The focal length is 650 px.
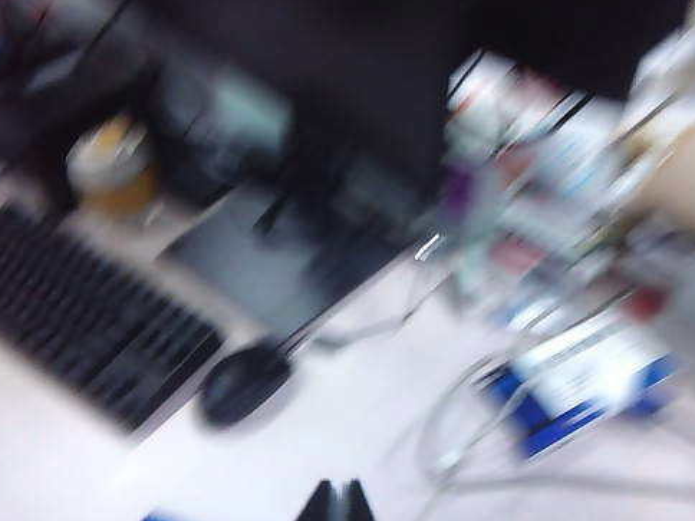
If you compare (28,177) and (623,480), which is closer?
(623,480)

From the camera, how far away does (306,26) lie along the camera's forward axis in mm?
511

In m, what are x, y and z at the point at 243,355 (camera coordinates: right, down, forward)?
(-0.109, 0.099, 0.703)

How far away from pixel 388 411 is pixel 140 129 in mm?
568

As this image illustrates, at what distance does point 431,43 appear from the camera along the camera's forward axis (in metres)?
0.419

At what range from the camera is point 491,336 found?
744 millimetres

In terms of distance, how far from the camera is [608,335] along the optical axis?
706 millimetres

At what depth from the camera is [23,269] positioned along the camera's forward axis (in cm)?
79.5

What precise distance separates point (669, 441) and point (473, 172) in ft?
1.122

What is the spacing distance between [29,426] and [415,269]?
0.451 m

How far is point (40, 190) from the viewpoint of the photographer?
88.3cm

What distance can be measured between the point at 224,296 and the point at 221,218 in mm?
138

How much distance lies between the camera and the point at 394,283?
806 mm

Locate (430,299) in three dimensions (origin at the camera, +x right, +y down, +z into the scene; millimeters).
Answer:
(100, 47, 787)

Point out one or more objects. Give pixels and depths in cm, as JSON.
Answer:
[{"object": "mouse", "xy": [243, 382], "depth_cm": 67.9}]

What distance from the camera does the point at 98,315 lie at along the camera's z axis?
0.740 m

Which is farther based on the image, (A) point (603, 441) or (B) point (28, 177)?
(B) point (28, 177)
